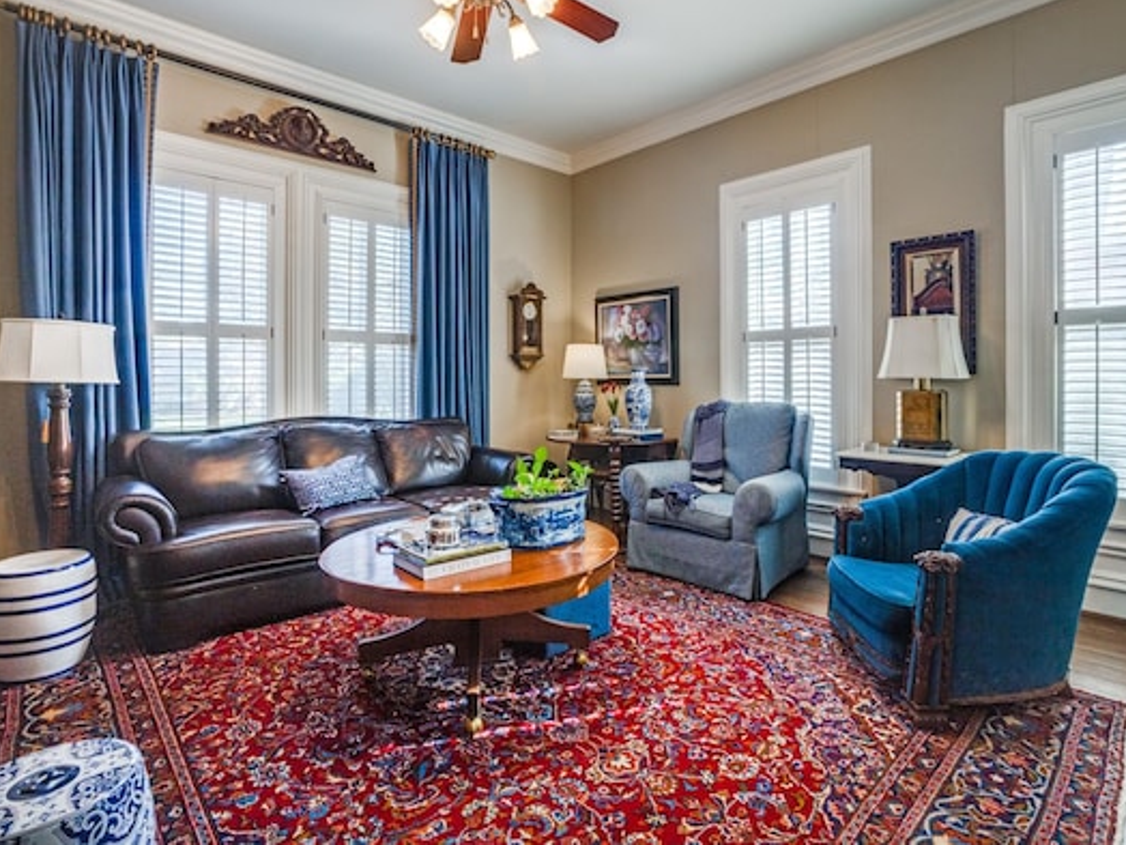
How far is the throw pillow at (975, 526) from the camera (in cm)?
240.2
